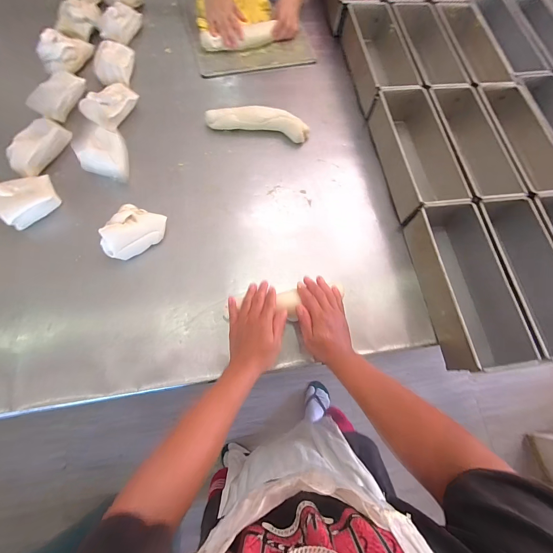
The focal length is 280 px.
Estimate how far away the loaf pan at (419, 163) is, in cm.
67.4
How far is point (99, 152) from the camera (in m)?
0.58
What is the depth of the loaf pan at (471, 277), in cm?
56.5
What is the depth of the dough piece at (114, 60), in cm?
70.2
